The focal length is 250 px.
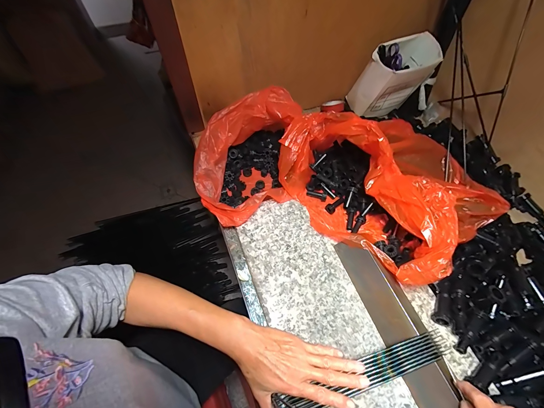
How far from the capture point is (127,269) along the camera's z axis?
35.8 centimetres

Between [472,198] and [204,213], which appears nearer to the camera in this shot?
[472,198]

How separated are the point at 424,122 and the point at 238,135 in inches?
18.49

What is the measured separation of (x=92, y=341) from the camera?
25.7 cm

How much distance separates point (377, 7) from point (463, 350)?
59.3cm

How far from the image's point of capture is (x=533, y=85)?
455 millimetres

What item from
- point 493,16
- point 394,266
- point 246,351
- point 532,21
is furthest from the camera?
point 493,16

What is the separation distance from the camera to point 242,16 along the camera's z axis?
1.353ft

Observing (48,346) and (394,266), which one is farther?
(394,266)

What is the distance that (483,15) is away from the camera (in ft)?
1.584

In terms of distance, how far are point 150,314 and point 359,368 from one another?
28.0cm

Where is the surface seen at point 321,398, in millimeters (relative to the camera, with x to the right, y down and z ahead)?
(59, 234, 302)

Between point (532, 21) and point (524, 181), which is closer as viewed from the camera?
point (532, 21)

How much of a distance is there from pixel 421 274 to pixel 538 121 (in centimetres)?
39.6

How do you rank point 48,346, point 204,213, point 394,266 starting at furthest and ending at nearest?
1. point 204,213
2. point 394,266
3. point 48,346

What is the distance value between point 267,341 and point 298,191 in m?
0.259

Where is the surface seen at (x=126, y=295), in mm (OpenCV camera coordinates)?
(-195, 123, 336)

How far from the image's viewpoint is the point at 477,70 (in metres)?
0.526

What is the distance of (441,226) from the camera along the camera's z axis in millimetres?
351

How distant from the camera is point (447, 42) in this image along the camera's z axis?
21.94 inches

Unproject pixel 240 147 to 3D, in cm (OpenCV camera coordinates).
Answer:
(-6.5, -11.8, 52.4)

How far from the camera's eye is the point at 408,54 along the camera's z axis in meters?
0.545

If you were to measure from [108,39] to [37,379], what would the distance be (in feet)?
8.204
